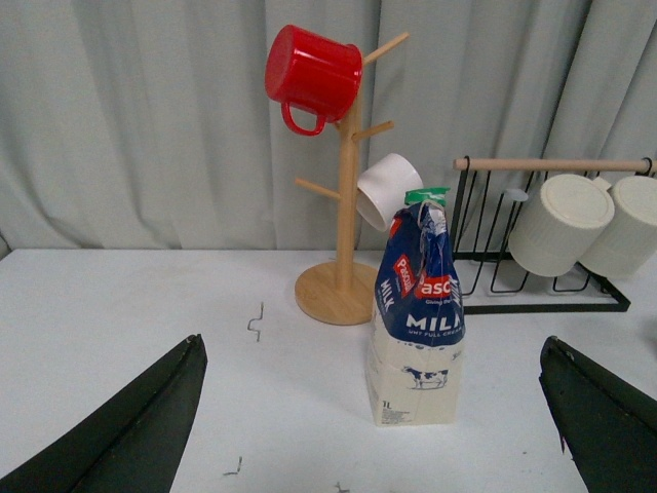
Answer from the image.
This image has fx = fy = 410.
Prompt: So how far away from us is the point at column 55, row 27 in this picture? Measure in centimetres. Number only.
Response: 43.2

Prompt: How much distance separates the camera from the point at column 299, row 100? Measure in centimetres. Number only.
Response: 37.4

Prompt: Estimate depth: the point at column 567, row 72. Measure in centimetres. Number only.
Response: 49.4

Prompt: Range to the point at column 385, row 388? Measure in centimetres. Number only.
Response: 34.9

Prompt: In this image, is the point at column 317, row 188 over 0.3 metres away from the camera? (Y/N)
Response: Y.

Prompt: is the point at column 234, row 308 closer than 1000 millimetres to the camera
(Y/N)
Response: Y.

